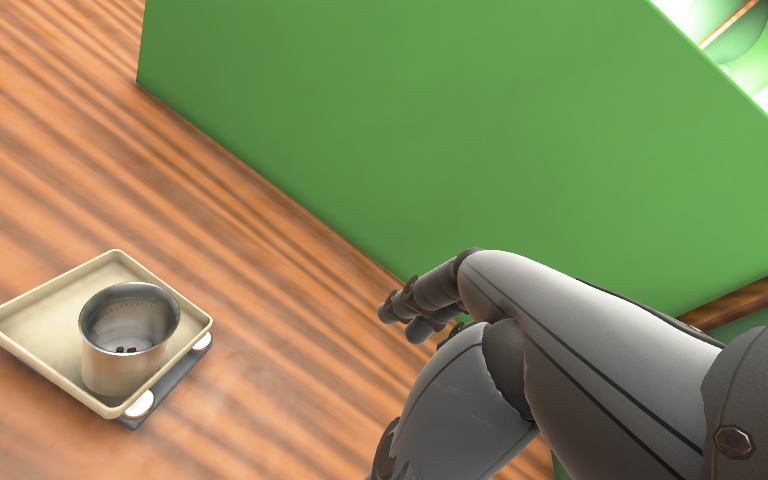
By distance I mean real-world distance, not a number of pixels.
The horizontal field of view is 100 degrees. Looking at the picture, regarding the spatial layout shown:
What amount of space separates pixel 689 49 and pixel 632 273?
1.190 ft

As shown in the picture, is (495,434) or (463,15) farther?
(463,15)

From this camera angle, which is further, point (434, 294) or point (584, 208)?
point (584, 208)

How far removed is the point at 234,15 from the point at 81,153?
1.110ft

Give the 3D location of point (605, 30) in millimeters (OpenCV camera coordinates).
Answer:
(299, -283, 438)

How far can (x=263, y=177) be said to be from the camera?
72.0 centimetres

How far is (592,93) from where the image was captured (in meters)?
0.477

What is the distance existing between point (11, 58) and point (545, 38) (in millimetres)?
871

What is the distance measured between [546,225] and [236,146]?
650mm

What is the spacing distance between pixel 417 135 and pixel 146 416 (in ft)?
1.789

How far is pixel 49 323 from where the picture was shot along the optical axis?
33.8 centimetres

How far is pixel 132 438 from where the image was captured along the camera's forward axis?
344 millimetres

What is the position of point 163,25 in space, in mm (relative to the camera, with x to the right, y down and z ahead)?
(-412, -401, 605)

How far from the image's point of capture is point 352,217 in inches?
27.92

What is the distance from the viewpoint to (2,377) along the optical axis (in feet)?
1.049

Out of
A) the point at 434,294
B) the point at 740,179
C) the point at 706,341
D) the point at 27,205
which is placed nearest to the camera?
the point at 706,341

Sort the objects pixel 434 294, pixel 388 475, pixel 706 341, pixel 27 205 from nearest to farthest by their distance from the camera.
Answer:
pixel 706 341
pixel 388 475
pixel 434 294
pixel 27 205

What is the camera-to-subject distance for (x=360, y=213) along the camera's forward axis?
2.290 ft

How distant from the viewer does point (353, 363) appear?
0.550 metres

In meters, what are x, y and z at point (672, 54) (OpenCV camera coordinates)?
(0.385, -0.247, 0.432)

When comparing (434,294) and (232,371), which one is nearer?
(434,294)

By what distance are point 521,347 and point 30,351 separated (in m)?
0.457

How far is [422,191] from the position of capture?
632mm
